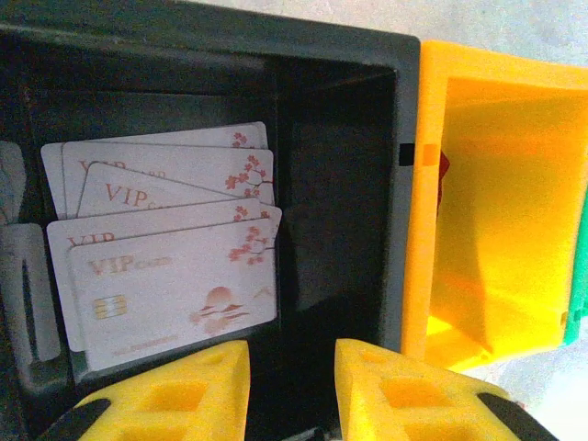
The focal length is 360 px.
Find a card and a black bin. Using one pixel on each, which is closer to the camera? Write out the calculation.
Card: at (153, 294), depth ~ 15.5 cm
Black bin: at (56, 80), depth ~ 12.1 cm
Compare the depths: 12.1 < 15.5
Answer: black bin
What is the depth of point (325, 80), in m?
0.125
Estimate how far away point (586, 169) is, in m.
0.170
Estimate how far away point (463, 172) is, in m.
0.219
